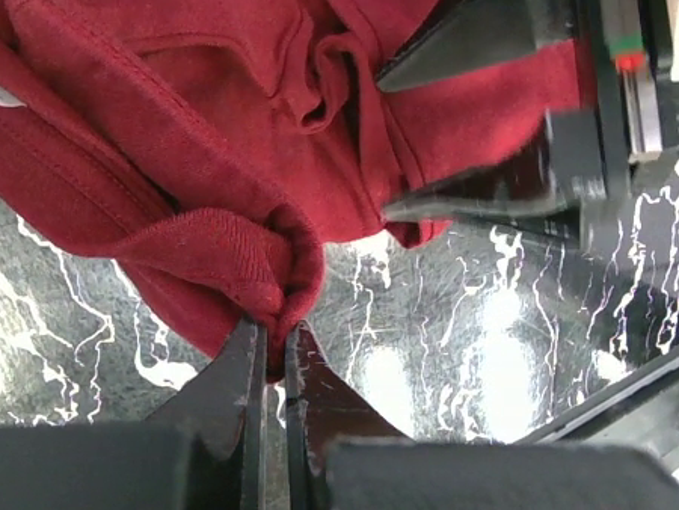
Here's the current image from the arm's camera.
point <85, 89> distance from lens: 153 millimeters
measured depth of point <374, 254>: 322 millimeters
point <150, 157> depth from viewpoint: 157 millimeters
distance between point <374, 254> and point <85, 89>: 196 millimeters
